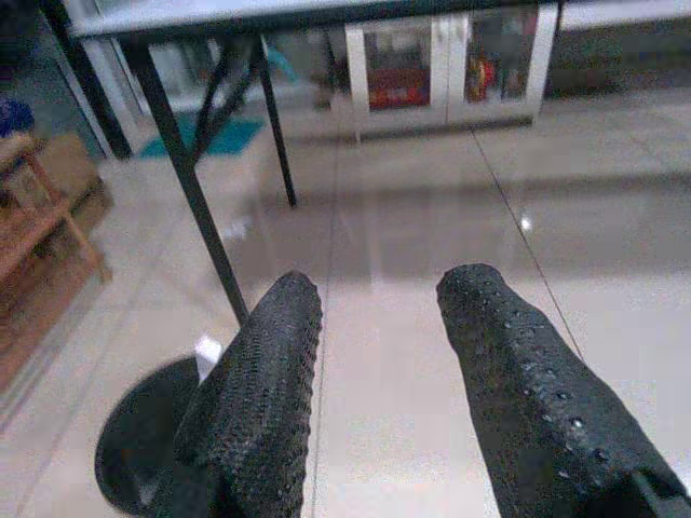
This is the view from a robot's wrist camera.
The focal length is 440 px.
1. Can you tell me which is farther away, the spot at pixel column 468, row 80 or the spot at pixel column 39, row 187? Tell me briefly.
The spot at pixel column 468, row 80, it's more distant.
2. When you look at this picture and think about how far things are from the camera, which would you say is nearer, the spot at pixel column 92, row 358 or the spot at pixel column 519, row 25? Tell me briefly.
The spot at pixel column 92, row 358 is nearer the lens.
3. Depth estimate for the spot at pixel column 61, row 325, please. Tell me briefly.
Approximately 112 centimeters.
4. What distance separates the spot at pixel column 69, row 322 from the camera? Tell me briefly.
It's roughly 112 centimeters from the lens.
